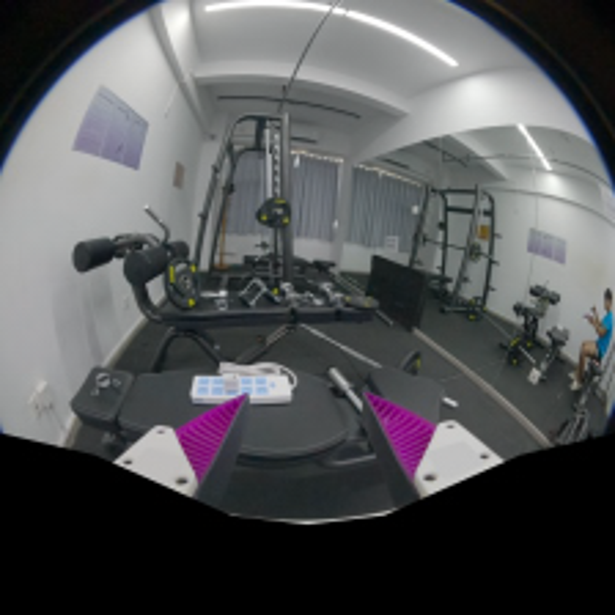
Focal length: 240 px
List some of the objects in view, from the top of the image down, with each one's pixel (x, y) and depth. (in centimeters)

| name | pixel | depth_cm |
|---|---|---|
| cable machine | [273, 130] | 208.7 |
| gray curtain | [314, 196] | 460.5 |
| gray curtain | [383, 207] | 506.8 |
| black weight bench | [138, 267] | 74.9 |
| black weight plate | [182, 281] | 104.8 |
| black flat panel | [399, 289] | 284.5 |
| white power strip | [221, 388] | 64.7 |

